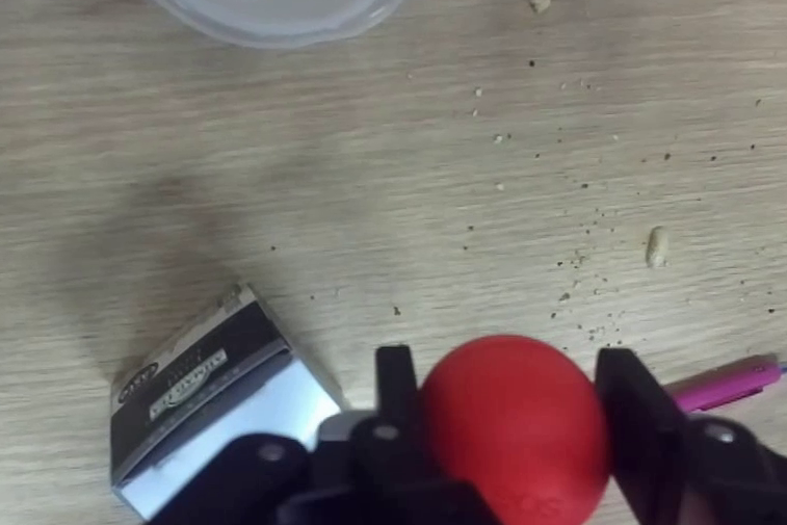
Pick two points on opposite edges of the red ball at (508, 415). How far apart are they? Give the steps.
True size ~ 4.1 cm
Edge pixels: (448, 354), (597, 505)
Apparent size = sqrt((597 - 448)**2 + (505 - 354)**2) = 212 px
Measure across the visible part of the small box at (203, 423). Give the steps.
True size ~ 6.6 cm
Edge pixels: (116, 494), (295, 349)
Apparent size = sqrt((295 - 116)**2 + (494 - 349)**2) = 230 px
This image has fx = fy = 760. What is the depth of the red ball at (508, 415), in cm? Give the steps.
Distance from the camera = focal length * true size / apparent size = 760 * 4.1 / 212 = 14.7 cm
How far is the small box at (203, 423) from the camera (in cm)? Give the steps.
Distance from the camera = focal length * true size / apparent size = 760 * 6.6 / 230 = 21.8 cm
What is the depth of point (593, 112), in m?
0.325
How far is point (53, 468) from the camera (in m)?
0.289
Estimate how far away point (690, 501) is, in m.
0.115
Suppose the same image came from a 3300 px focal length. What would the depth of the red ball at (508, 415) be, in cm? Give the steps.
Distance from the camera = focal length * true size / apparent size = 3300 * 4.1 / 212 = 63.8 cm
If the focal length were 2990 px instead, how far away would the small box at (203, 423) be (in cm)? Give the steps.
Distance from the camera = focal length * true size / apparent size = 2990 * 6.6 / 230 = 85.8 cm
